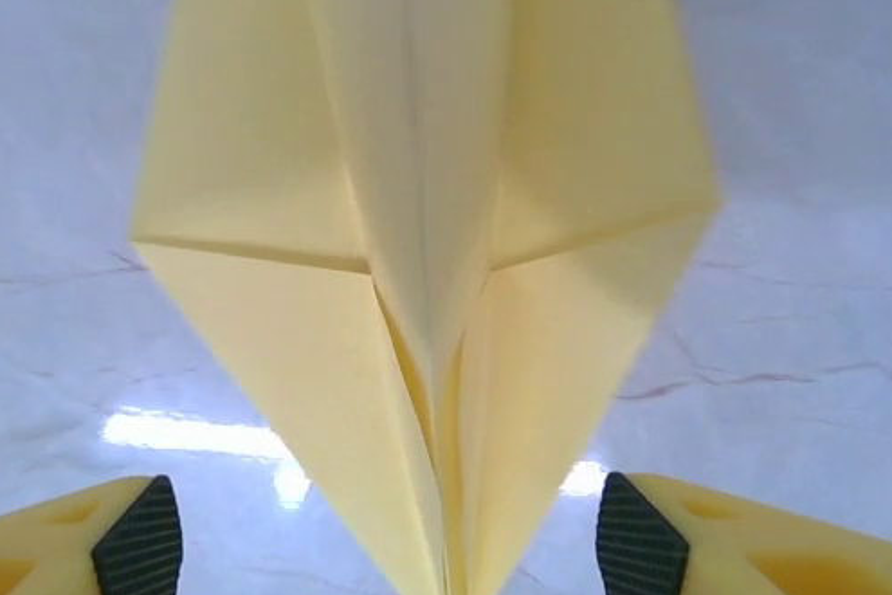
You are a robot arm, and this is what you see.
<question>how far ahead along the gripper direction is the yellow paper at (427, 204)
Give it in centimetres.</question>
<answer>Around 7.9 cm to go.</answer>
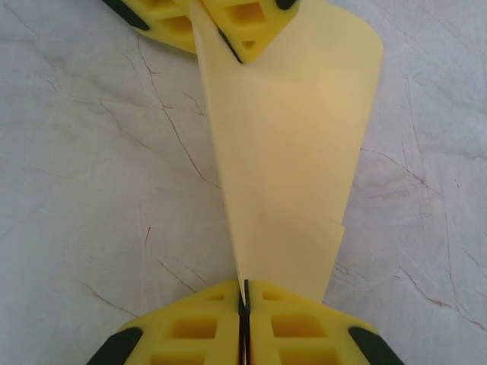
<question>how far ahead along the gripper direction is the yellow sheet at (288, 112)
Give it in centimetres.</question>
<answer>Around 5.8 cm to go.</answer>
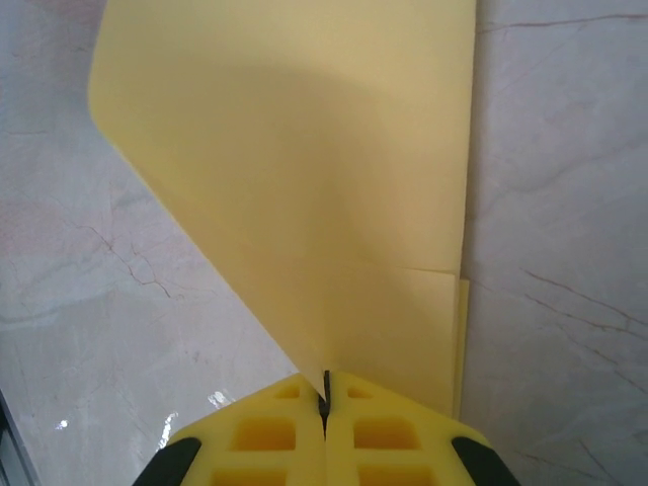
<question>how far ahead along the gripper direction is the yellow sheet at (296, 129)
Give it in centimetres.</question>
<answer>Around 4.8 cm to go.</answer>
